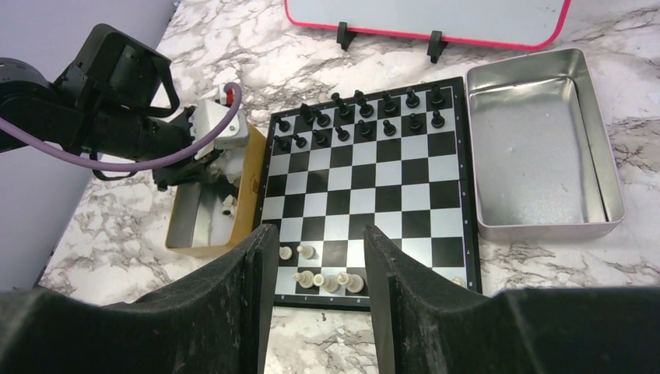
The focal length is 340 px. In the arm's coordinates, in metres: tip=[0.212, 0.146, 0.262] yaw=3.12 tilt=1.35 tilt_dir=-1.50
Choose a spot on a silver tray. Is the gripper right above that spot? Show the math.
Silver tray: pixel (537, 155)
Going straight down, the gripper lands at: (419, 303)
Error right in the image ≈ 0.144 m
Error up in the image ≈ 0.141 m
Image right, in the arm's axes = (cos(yaw), sin(yaw)) = (cos(3.12), sin(3.12)) = (-1.000, 0.022)
Image up, in the arm's axes = (-sin(yaw), cos(yaw)) = (-0.022, -1.000)
Move = error right × image right + error up × image up = 0.144 × (-1.000, 0.022) + 0.141 × (-0.022, -1.000) = (-0.147, -0.138) m
Goal = tip + move = (0.212, 0.146) + (-0.147, -0.138) = (0.065, 0.008) m
Distance to move = √((-0.147)² + (-0.138)²) = 0.202 m
Lined up (within 0.02 m)? 0.202 ≥ 0.02, so no
